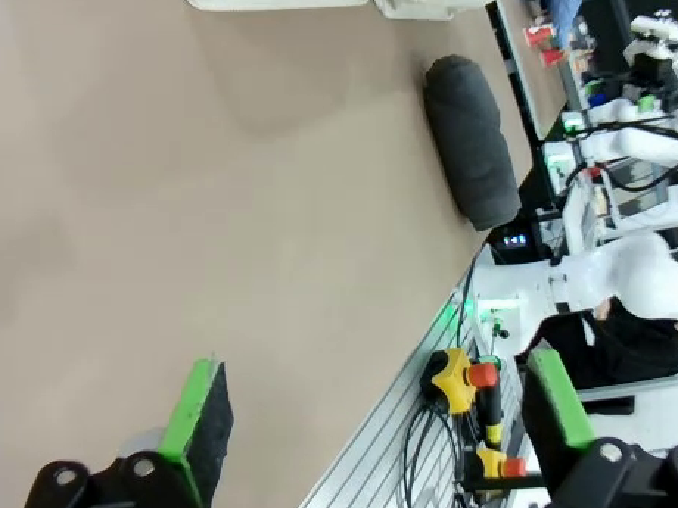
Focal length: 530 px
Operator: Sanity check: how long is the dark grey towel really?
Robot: Approx. 21.0 centimetres
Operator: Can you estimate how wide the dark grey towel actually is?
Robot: Approx. 8.0 centimetres
